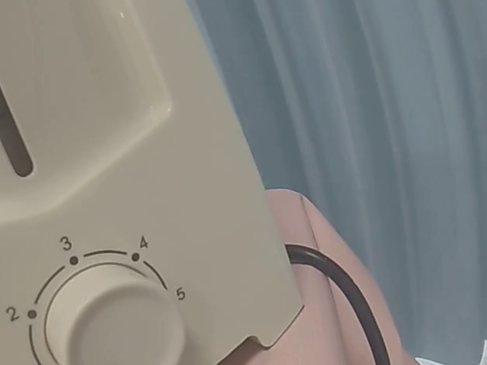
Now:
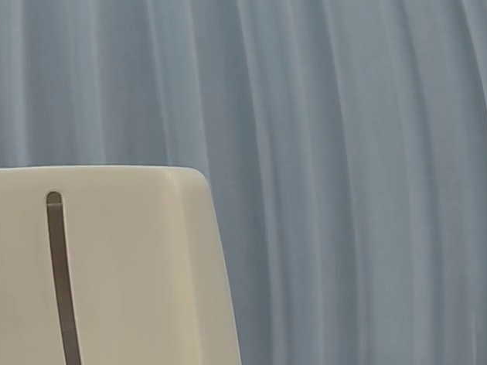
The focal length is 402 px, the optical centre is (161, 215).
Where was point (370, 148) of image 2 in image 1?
out of view
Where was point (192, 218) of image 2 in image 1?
out of view
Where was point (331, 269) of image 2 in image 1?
[346, 73]
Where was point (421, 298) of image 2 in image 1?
[447, 87]
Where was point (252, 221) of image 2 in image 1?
[252, 40]
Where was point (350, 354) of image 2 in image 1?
[384, 159]
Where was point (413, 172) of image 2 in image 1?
out of view
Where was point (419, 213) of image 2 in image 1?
out of view
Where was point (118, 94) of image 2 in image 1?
out of view
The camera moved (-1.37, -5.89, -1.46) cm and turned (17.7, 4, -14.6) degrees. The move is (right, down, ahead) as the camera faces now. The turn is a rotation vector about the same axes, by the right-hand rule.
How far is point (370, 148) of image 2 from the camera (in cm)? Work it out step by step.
Same point in image 1: out of view, so can't triangulate
Depth ≈ 68.3 cm
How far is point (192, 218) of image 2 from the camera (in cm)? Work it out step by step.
Same point in image 1: out of view, so can't triangulate
Depth ≈ 12.6 cm
